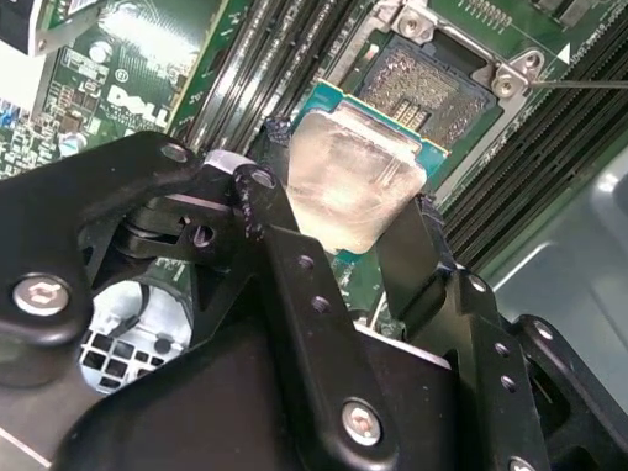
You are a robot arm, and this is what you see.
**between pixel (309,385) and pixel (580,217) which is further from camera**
pixel (580,217)

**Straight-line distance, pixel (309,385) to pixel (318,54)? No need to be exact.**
roughly 6 inches

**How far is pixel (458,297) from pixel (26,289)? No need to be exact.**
roughly 3 inches

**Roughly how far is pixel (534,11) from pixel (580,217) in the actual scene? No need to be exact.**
roughly 4 inches

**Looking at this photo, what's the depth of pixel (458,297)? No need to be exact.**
roughly 4 inches

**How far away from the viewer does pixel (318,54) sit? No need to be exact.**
roughly 7 inches

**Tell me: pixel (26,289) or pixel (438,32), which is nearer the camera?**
pixel (26,289)

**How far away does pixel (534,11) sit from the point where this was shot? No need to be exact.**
roughly 7 inches

